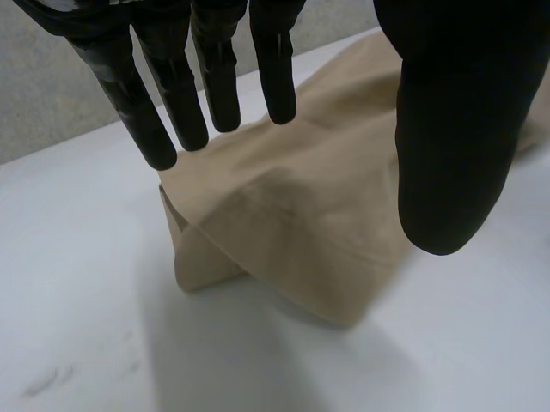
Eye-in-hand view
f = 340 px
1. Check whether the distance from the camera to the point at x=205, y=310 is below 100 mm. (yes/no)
no
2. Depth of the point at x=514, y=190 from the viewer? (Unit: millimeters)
218 mm
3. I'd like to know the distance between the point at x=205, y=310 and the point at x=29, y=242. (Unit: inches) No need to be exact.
9 in
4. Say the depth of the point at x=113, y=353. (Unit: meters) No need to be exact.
0.19 m
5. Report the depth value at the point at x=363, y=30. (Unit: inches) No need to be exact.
32 in
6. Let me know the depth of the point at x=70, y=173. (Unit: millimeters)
470 mm
